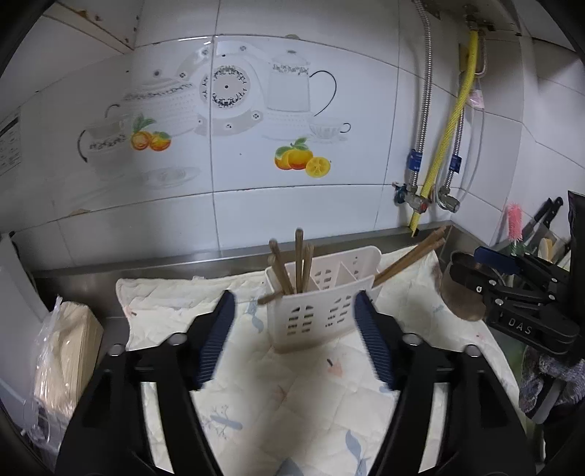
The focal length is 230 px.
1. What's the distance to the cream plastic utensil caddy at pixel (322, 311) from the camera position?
~30.7 centimetres.
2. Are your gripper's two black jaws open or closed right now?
They are open, with a wide gap between them.
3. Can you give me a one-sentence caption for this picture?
A robot's black gripper reaches toward a white caddy of wooden utensils on a cloth-covered counter beneath a tiled wall.
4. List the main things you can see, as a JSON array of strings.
["white utensil caddy", "wooden utensils", "patterned white cloth", "tiled wall with fruit and crockery pictures", "yellow pipe", "metal hoses", "valves", "clear plastic bag", "black gripper jaws"]
